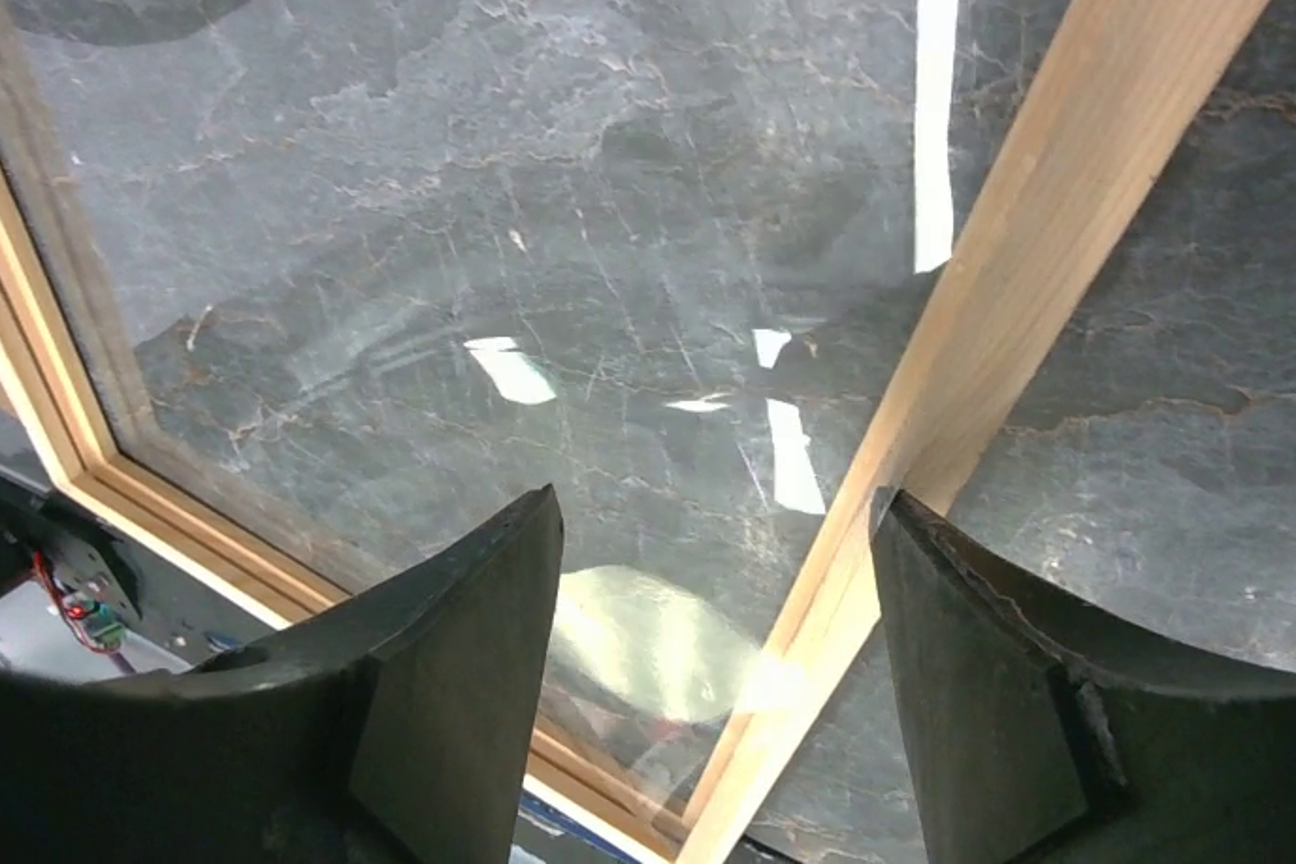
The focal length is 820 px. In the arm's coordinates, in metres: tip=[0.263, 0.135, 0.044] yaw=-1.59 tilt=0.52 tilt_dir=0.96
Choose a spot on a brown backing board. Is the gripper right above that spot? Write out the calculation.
Brown backing board: pixel (1163, 16)
Going straight down, the gripper lands at: (791, 401)
Offset right in the picture ≈ 0.052 m
Offset up in the picture ≈ 0.081 m
Picture right, in the arm's axes = (cos(yaw), sin(yaw)) = (cos(-1.59), sin(-1.59)) = (-0.019, -1.000)
Picture up, in the arm's axes = (-sin(yaw), cos(yaw)) = (1.000, -0.019)
Move = offset right × picture right + offset up × picture up = 0.052 × (-0.019, -1.000) + 0.081 × (1.000, -0.019) = (0.080, -0.054) m
Target = tip + move = (0.263, 0.135) + (0.080, -0.054) = (0.343, 0.081) m
Distance to move = √(0.080² + (-0.054)²) = 0.097 m
Lined up (within 0.02 m)? 0.097 ≥ 0.02, so no
